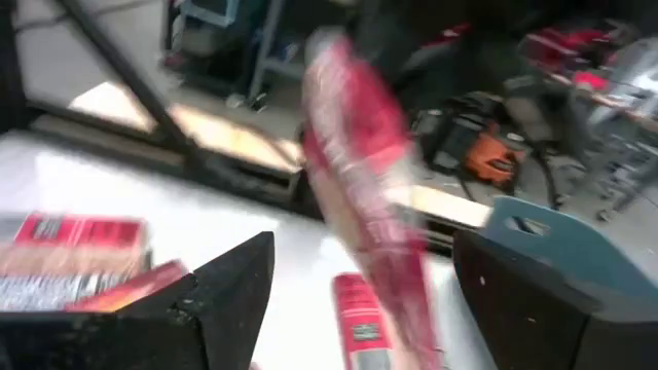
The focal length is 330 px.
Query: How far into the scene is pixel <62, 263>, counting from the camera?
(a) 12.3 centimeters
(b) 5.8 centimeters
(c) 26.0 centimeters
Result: c
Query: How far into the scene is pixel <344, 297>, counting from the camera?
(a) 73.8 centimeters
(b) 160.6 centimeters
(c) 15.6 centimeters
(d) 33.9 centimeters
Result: d
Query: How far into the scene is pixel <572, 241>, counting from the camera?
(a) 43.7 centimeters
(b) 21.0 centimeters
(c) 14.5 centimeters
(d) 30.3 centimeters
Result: a
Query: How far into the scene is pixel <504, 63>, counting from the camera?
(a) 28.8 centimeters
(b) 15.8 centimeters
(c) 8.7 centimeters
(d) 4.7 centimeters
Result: b
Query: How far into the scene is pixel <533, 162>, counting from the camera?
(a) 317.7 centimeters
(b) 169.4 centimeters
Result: a
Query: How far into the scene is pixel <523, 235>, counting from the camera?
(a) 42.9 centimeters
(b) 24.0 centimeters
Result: a
